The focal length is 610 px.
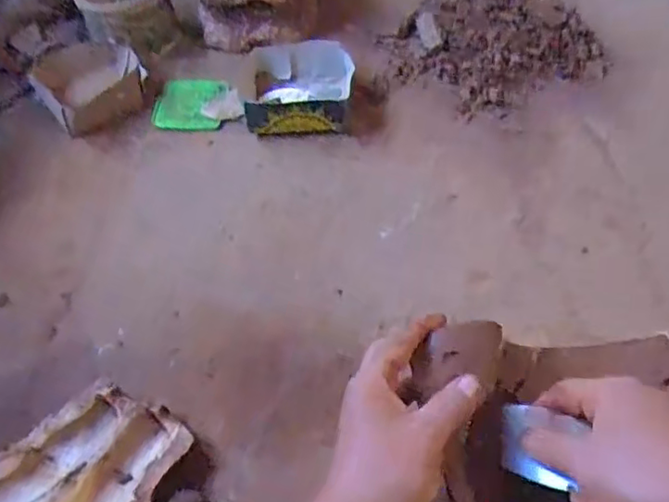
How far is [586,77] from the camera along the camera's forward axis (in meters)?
1.114

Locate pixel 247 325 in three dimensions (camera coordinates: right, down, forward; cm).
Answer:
(-12.8, 11.0, 89.5)

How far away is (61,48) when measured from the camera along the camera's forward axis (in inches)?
48.73

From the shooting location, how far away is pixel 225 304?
914mm

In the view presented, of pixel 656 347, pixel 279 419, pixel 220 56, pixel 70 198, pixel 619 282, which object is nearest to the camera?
pixel 656 347

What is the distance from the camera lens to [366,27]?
1.251 metres

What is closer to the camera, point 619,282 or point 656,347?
point 656,347

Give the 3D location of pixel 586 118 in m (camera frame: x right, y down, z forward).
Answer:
(0.449, -0.236, 1.076)

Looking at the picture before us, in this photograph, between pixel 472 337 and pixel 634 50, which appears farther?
pixel 634 50

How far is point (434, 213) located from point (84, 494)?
633 millimetres

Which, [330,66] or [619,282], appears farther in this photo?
[330,66]

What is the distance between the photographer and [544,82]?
1.120 metres

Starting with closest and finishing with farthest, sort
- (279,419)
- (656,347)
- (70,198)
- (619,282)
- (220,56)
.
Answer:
(656,347), (279,419), (619,282), (70,198), (220,56)

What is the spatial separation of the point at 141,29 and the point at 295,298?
66.0cm

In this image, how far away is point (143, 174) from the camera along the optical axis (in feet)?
3.487

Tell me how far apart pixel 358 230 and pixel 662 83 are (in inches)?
24.96

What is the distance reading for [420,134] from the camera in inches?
43.10

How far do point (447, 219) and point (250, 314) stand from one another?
347mm

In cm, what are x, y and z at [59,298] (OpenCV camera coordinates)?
(-41.9, 7.3, 92.3)

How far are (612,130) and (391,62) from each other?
17.27 inches

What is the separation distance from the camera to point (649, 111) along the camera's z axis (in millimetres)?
1068

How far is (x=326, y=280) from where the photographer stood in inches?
35.66

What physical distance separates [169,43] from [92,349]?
0.648 m
